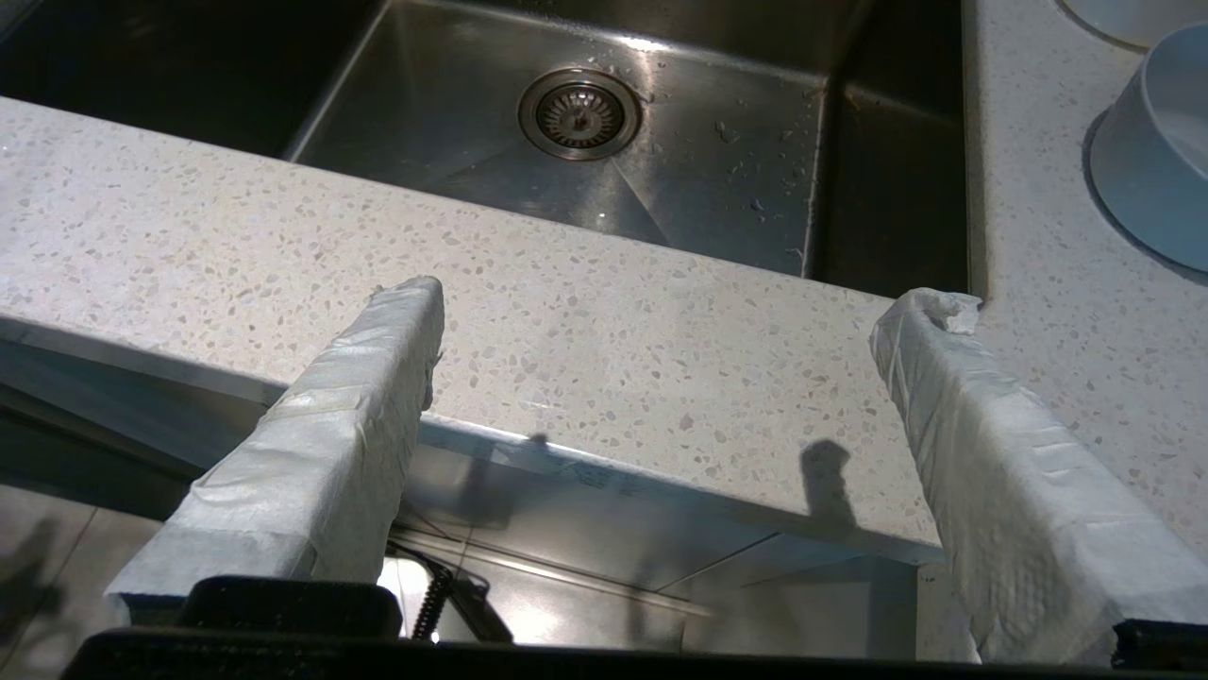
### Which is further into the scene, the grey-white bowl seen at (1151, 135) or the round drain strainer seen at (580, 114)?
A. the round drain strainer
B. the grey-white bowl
A

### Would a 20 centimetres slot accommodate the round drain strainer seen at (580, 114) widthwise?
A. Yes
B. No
A

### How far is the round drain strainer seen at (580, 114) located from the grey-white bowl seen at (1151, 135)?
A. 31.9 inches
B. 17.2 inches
B

